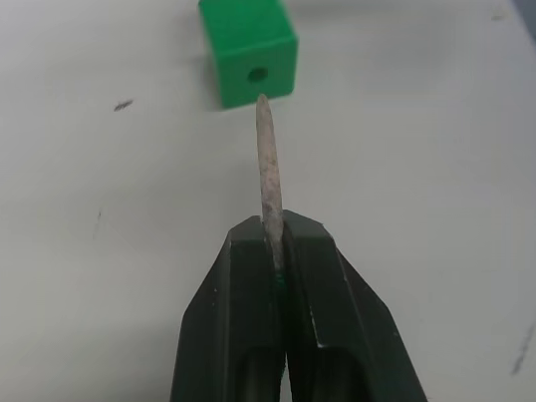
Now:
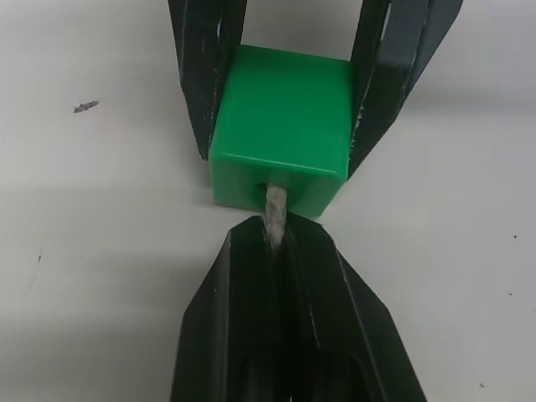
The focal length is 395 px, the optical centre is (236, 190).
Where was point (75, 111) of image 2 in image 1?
[115, 109]
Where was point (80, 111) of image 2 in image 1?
[118, 109]
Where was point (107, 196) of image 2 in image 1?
[145, 168]
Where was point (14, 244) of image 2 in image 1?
[78, 209]
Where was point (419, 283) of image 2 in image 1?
[392, 211]
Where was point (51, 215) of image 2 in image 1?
[104, 186]
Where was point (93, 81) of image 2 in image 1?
[126, 86]
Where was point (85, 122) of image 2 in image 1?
[122, 116]
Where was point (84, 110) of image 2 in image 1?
[121, 108]
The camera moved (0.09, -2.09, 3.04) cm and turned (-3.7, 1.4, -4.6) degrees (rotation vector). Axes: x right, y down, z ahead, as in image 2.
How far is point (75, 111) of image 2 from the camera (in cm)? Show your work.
Same point in image 1: (115, 109)
Lens distortion: small
With the camera's turn undone = (115, 109) rotated by (3.7, -1.4, 4.6) degrees = (110, 71)
Shift in y = 71 - 111 = -40 px
Pixels from centre = 71 - 190 = -119 px
Depth = (focal length * move down - pixels from centre * move ahead) / shift = (395 * (-2.09) - (-119) * 3.04) / (-40) = (-825.55 - (-361.76)) / (-40) = -463.79 / (-40) = 11.6 cm
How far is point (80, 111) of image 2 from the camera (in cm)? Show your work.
Same point in image 1: (118, 109)
Lens distortion: small
With the camera's turn undone = (118, 109) rotated by (3.7, -1.4, 4.6) degrees = (113, 71)
Shift in y = 71 - 111 = -40 px
Pixels from centre = 71 - 190 = -119 px
Depth = (focal length * move down - pixels from centre * move ahead) / shift = (395 * (-2.09) - (-119) * 3.04) / (-40) = (-825.55 - (-361.76)) / (-40) = -463.79 / (-40) = 11.6 cm
